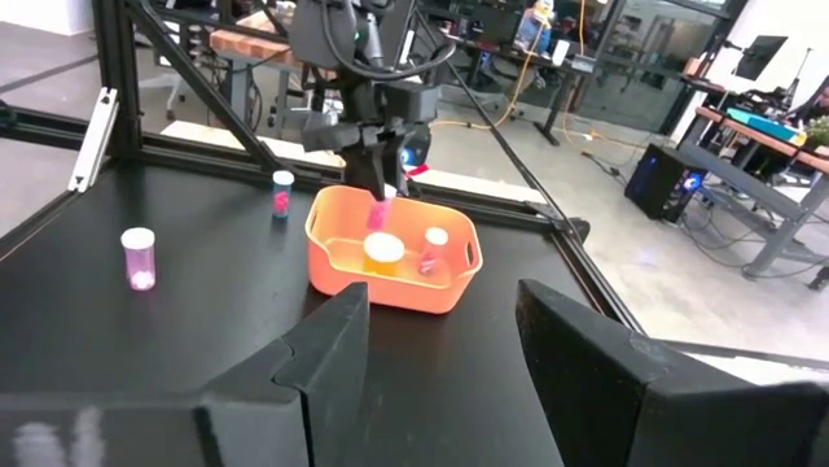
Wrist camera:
<question>To keep clear of the white cap near (136, 238), which way should the gripper head, left or right, from the camera's view?</question>
<answer>right</answer>
<question>If the image were rotated by four quarter turns, would the white cap near (136, 238) sit on the right or left?</question>
<answer>left</answer>
